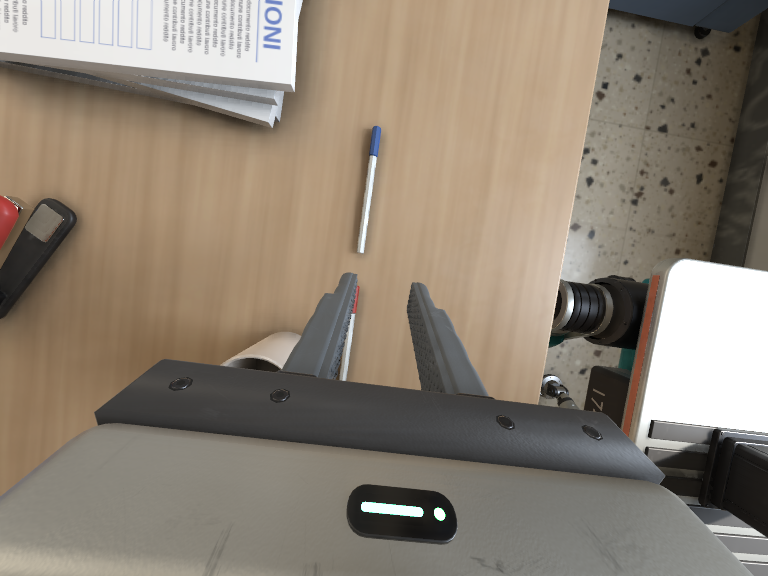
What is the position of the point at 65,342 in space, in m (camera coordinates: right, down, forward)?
(-0.359, 0.061, 0.306)

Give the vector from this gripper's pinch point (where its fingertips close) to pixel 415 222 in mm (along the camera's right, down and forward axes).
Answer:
(38, -81, 113)

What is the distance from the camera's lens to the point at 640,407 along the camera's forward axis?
0.407 m

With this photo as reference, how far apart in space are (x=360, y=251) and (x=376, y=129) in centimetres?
13.6

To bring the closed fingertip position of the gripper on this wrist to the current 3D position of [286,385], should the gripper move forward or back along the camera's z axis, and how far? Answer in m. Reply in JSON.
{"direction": "back", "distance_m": 0.137}

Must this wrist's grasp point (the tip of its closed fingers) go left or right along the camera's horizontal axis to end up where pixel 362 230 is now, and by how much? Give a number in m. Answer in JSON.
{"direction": "left", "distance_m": 0.024}

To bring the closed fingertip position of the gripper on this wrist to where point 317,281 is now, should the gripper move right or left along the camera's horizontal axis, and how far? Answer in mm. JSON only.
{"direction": "left", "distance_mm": 77}

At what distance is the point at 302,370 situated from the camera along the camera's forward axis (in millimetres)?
93

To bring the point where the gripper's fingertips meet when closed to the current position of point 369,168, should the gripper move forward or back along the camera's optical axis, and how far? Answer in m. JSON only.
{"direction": "forward", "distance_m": 0.098}

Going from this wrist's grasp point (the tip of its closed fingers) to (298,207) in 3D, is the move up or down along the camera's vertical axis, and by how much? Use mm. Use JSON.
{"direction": "up", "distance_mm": 96}

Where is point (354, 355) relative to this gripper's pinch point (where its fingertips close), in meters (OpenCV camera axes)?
(-0.034, 0.078, 0.118)

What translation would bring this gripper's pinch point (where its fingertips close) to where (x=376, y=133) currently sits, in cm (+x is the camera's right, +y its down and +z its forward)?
(-0.7, -17.5, 9.4)

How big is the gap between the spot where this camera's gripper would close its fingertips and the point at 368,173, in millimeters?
166

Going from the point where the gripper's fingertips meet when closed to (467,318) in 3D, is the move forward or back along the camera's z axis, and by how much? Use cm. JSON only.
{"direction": "forward", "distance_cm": 12.3}

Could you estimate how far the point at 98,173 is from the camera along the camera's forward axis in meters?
0.298

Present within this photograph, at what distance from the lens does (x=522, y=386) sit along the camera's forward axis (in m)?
0.341

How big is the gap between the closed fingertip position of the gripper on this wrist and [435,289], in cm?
13.5

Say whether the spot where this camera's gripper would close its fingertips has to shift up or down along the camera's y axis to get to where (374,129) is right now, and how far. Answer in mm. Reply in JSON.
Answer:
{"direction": "up", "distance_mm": 180}
